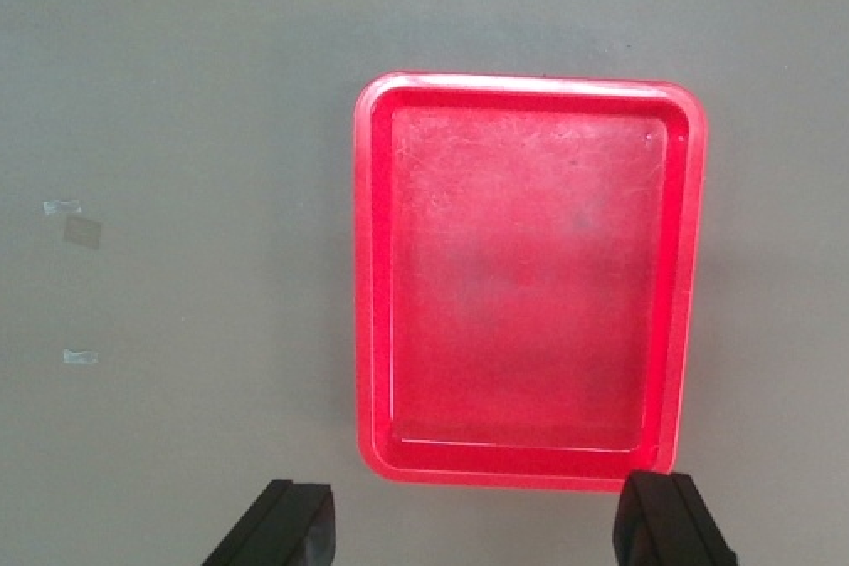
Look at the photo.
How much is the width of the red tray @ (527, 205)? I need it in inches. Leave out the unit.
10.3
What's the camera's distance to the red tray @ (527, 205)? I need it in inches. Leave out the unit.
20.7
